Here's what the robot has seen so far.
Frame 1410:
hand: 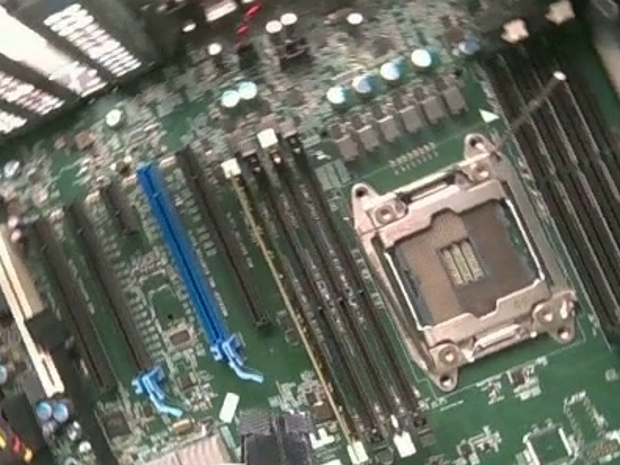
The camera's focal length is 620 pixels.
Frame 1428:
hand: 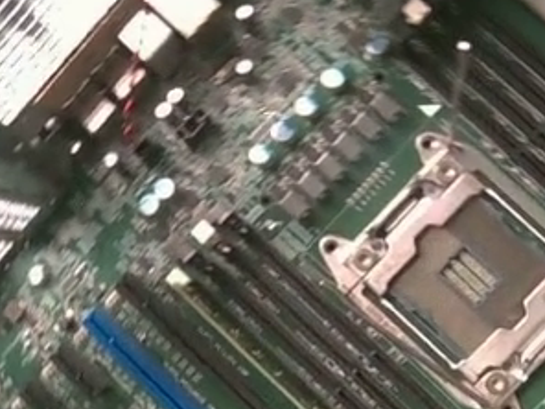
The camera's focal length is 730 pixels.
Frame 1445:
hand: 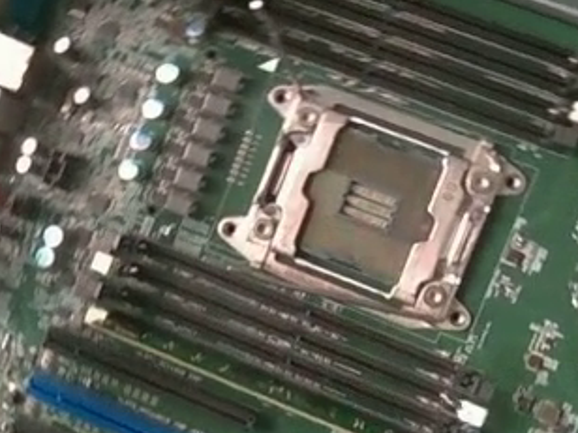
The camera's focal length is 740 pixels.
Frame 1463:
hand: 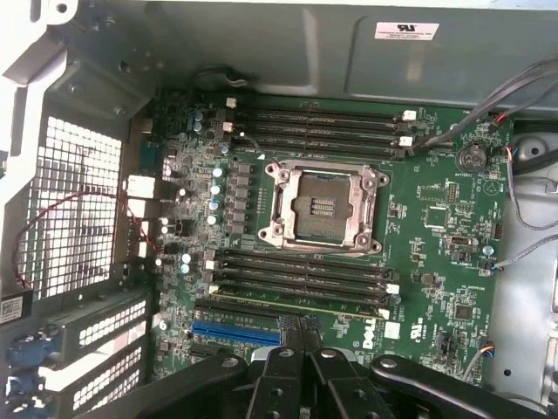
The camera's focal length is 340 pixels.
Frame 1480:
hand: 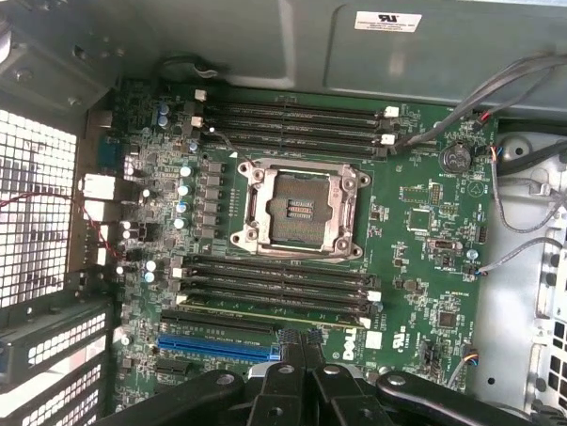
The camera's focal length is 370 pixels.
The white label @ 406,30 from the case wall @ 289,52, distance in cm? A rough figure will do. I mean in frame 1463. about 8 cm
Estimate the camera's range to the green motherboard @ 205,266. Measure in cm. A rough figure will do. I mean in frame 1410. about 29 cm
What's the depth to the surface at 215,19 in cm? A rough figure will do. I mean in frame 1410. about 28 cm
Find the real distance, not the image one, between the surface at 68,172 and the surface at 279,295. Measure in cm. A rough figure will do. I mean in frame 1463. about 18 cm
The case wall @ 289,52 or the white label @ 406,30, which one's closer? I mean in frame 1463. the white label
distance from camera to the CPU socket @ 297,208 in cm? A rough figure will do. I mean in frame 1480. about 29 cm
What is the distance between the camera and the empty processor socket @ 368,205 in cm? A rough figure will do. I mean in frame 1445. about 29 cm
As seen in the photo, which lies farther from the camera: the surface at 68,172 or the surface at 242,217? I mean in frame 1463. the surface at 242,217
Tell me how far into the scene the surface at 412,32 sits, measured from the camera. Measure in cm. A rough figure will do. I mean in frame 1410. about 29 cm
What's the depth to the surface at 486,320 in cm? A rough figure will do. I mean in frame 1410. about 29 cm
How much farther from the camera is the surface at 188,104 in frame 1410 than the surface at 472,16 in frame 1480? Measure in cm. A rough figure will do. 12 cm
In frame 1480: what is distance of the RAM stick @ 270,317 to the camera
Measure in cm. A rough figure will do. about 29 cm
